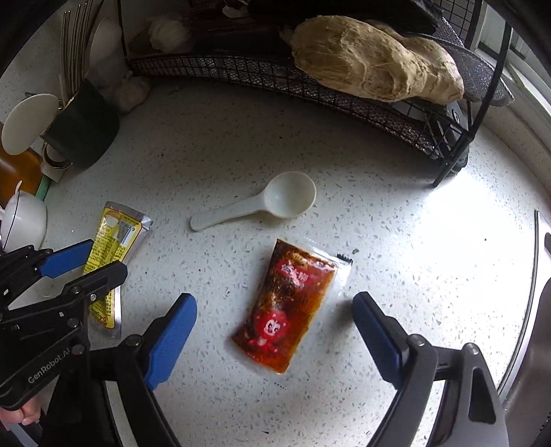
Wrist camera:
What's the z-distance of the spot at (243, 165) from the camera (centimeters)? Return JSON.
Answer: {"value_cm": 16.1}
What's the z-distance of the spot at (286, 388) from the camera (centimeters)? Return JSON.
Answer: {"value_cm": 10.4}
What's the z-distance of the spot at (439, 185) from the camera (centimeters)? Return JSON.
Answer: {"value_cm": 13.1}
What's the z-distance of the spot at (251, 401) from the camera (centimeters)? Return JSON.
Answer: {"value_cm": 10.3}
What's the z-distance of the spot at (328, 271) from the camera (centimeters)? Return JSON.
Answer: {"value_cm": 11.9}
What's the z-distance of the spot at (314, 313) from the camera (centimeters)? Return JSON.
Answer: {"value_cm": 11.6}
